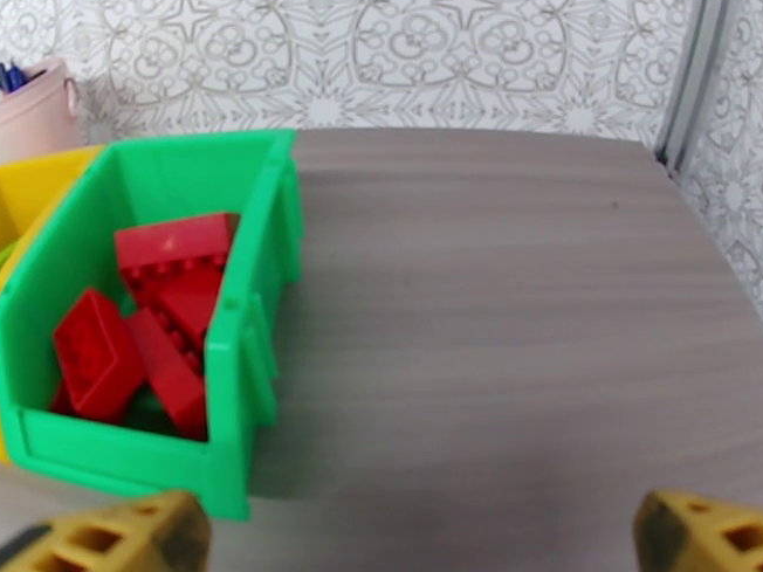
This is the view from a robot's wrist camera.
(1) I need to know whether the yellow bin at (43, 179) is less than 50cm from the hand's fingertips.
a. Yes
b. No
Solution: a. Yes
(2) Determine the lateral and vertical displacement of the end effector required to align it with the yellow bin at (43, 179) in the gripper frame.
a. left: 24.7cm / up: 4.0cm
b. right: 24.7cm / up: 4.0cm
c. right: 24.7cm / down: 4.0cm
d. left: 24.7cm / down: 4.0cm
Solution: a. left: 24.7cm / up: 4.0cm
